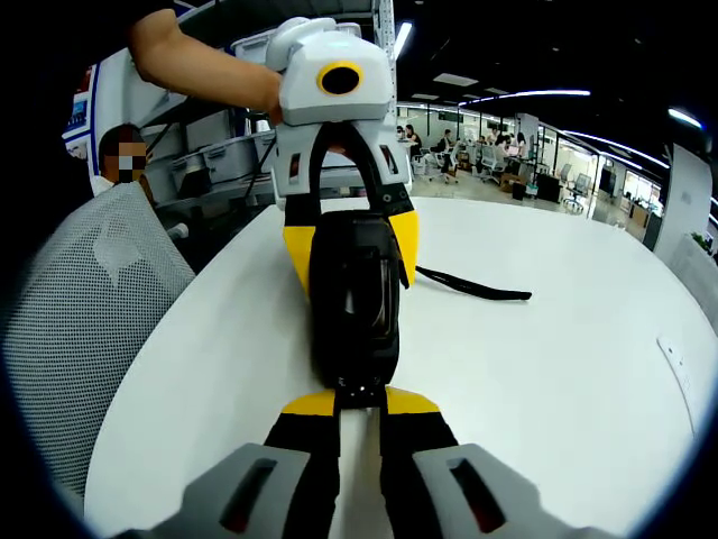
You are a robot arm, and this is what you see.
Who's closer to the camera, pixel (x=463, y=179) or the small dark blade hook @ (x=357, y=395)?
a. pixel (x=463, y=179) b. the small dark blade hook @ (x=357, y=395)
b
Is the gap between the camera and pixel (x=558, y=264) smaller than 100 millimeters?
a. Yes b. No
b
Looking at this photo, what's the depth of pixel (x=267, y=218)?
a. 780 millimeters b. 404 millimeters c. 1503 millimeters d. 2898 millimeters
b
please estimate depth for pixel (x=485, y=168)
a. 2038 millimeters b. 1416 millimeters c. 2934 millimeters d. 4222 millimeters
d
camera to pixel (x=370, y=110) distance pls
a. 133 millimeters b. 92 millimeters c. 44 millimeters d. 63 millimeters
a
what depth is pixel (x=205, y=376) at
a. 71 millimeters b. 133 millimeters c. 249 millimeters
b
